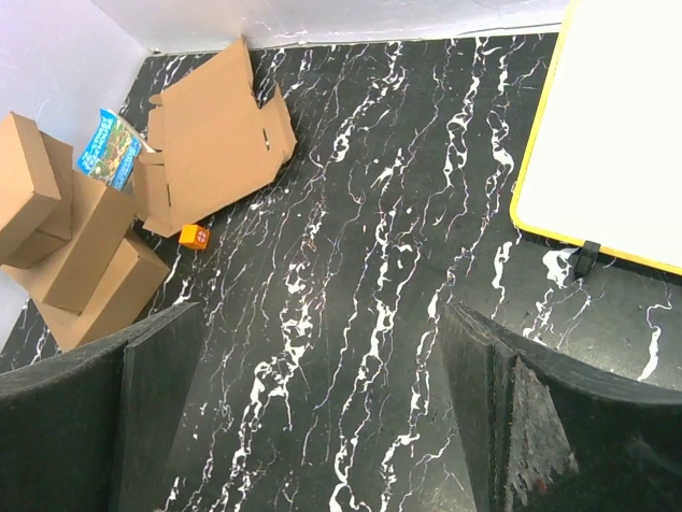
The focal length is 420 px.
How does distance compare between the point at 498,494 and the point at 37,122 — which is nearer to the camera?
the point at 498,494

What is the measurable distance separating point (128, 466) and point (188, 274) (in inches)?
22.51

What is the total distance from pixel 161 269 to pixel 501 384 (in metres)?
0.627

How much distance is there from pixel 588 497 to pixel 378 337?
410mm

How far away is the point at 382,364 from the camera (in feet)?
1.515

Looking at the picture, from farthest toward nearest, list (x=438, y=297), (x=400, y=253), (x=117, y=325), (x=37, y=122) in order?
1. (x=37, y=122)
2. (x=117, y=325)
3. (x=400, y=253)
4. (x=438, y=297)

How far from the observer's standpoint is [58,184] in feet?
1.903

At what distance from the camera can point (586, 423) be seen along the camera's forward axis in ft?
0.204

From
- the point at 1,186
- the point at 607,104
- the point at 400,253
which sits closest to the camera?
the point at 607,104

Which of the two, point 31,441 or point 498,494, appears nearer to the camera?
point 31,441

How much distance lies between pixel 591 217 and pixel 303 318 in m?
0.327

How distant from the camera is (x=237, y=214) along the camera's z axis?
2.072ft

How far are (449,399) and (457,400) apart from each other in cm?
31.8

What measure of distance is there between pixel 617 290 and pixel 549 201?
0.341ft

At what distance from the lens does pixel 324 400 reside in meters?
0.477

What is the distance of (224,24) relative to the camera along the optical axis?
0.745 meters

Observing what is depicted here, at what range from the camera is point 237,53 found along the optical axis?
744mm

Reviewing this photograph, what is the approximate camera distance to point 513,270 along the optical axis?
0.435 meters

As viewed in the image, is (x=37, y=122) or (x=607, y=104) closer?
(x=607, y=104)

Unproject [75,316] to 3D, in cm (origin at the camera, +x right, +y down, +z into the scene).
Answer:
(-39.0, 8.9, 61.7)

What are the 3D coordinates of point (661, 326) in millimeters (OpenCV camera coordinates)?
(281, 62, 366)

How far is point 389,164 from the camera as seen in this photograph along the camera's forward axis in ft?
1.789

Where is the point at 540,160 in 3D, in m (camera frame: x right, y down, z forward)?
(0.187, -0.089, 0.395)
